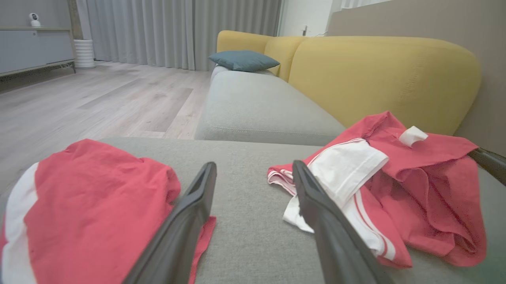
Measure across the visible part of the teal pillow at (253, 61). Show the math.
Real size ~ 65.2 cm
Endpoints: (208, 57), (279, 64)
Size in the image = sqrt((279 - 208)**2 + (64 - 57)**2) = 71 px
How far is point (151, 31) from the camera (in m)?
3.08
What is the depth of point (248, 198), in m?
0.28
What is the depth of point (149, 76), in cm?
254.7
